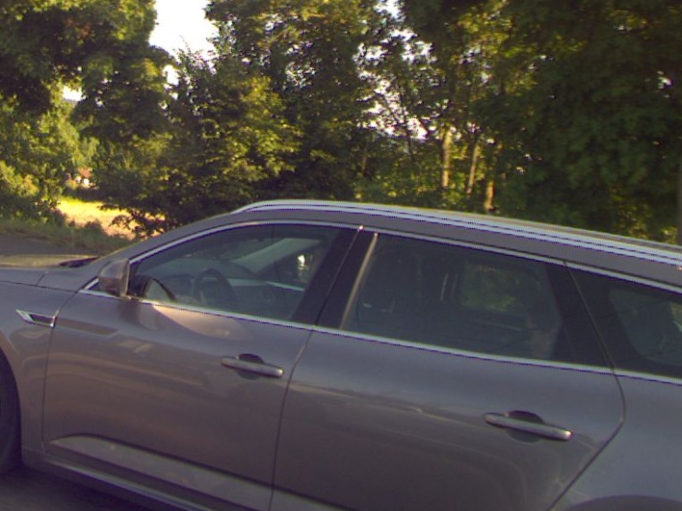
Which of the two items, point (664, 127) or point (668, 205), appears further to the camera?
point (668, 205)

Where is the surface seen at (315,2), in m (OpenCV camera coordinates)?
(-0.33, -3.22, 12.60)

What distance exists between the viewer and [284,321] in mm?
3877

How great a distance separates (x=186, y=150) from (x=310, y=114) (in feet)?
9.42

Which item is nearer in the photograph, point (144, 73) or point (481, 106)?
point (481, 106)

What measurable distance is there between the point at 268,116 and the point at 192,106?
3402 millimetres

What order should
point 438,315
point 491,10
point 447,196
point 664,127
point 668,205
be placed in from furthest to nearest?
point 447,196 > point 491,10 > point 668,205 > point 664,127 > point 438,315

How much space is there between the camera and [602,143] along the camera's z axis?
10622 millimetres

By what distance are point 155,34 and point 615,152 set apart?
21.0 feet

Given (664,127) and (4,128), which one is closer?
(664,127)

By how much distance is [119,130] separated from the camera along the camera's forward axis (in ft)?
42.3

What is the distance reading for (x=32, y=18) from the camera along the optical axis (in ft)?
42.8

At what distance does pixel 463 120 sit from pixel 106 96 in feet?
15.8

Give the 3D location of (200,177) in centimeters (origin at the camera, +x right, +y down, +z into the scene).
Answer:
(-278, -147, 1883)

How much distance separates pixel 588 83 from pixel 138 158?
29.0 ft

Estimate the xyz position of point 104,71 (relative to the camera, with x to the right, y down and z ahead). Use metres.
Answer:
(-3.12, -2.35, 12.27)

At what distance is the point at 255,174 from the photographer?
1660 centimetres

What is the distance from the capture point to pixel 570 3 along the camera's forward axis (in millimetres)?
9775

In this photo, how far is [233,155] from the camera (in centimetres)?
1666

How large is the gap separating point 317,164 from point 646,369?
13.7m

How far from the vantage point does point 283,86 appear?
760 inches

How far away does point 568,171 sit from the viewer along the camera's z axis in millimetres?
11224

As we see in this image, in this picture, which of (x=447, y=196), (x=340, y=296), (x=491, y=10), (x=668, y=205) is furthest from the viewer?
(x=447, y=196)
